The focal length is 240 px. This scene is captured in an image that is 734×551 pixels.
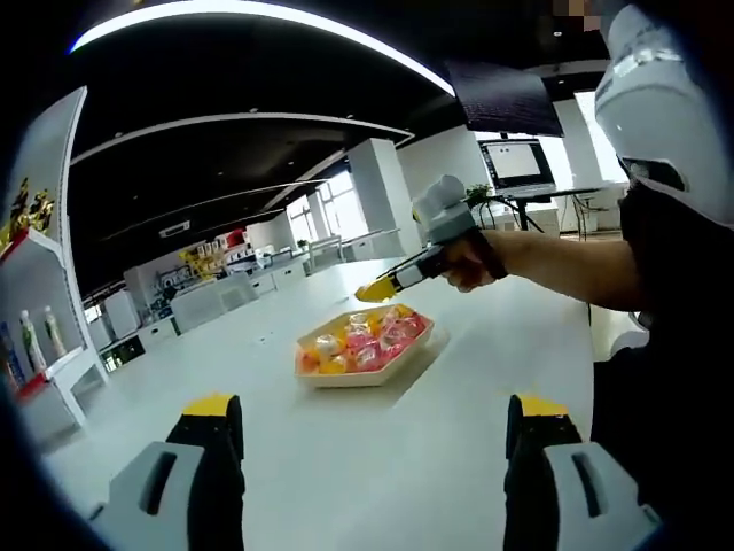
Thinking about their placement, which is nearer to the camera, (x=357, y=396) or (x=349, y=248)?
(x=357, y=396)

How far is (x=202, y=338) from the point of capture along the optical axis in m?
0.671

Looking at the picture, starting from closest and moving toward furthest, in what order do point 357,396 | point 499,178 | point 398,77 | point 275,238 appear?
1. point 357,396
2. point 499,178
3. point 398,77
4. point 275,238

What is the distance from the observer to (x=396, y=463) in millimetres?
156

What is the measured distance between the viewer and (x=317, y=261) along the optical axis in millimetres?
2930

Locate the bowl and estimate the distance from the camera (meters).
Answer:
(365, 349), 0.300 meters

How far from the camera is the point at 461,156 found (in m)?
4.151

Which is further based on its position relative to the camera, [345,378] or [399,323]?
[399,323]

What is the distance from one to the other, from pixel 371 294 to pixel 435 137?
16.929 feet

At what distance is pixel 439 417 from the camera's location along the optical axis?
0.638 feet

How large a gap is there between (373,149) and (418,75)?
6.454 feet

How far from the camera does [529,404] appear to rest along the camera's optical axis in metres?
0.078

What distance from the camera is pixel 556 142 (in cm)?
276.1

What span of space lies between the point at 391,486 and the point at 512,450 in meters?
0.123

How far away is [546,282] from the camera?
263mm

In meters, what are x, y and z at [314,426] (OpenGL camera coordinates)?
(-0.064, -0.159, -0.221)

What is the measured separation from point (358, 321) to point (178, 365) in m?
0.532

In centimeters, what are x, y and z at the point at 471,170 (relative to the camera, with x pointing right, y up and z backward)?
(190.9, 212.2, -412.0)
